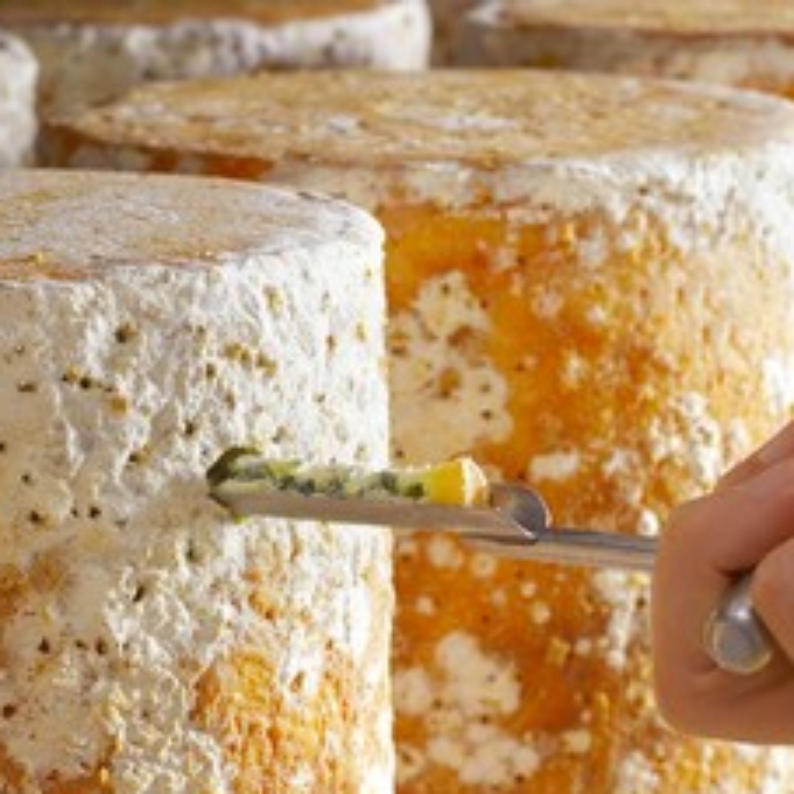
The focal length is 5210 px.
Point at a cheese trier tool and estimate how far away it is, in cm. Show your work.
Location: (480, 526)
Edges: (215, 463), (746, 589)
Span in pixels = √((746 − 215)² + (589 − 463)²) = 546 px
Real span ≈ 12.4 cm
Distance = focal length × real span / span in pixels = 5210 × 12.4 / 546 = 118.3 cm
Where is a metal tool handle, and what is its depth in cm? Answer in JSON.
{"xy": [739, 613], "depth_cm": 112.6}
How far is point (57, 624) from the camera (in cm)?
118.9
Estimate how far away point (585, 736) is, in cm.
142.7
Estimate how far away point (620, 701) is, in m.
1.43
